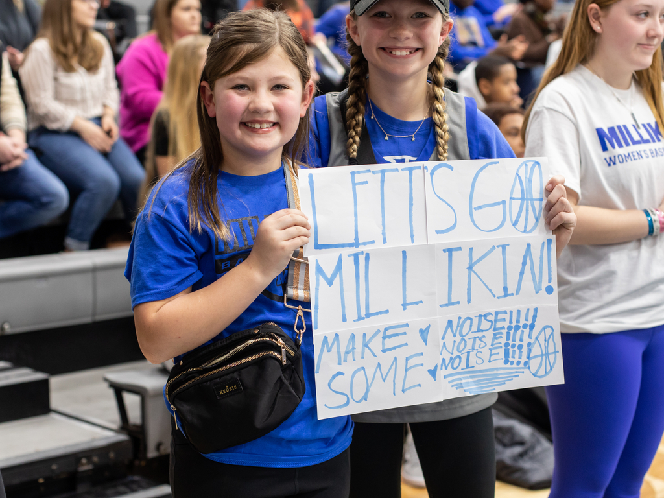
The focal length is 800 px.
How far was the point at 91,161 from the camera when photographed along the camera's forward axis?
346 centimetres

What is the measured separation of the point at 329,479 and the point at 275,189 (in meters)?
0.43

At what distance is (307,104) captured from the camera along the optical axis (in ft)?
3.95

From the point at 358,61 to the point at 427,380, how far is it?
55 centimetres

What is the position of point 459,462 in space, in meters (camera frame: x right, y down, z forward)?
(0.21, 0.35, 1.32)

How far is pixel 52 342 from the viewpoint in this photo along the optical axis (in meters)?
3.07

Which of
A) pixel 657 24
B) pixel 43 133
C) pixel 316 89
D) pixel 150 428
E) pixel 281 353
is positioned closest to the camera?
pixel 281 353

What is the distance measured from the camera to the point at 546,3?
5.73m

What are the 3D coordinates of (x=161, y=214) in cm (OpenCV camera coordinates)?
(-23, -5, 108)

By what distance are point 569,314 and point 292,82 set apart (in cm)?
77

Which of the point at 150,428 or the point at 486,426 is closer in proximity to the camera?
the point at 486,426

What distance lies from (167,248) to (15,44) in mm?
3282

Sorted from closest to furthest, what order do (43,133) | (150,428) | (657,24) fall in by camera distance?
(657,24) → (150,428) → (43,133)

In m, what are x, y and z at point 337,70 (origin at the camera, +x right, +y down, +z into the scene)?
(0.03, -1.06, 4.73)

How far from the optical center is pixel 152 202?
1.09 meters

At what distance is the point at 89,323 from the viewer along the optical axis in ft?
10.4

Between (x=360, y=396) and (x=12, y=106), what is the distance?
2636mm

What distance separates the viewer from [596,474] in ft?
5.08

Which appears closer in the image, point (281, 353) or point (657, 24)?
point (281, 353)

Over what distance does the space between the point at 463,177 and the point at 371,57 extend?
244 millimetres

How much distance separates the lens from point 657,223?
5.07 feet

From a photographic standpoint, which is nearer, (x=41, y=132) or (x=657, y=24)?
(x=657, y=24)

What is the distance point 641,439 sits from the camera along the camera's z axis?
1598mm
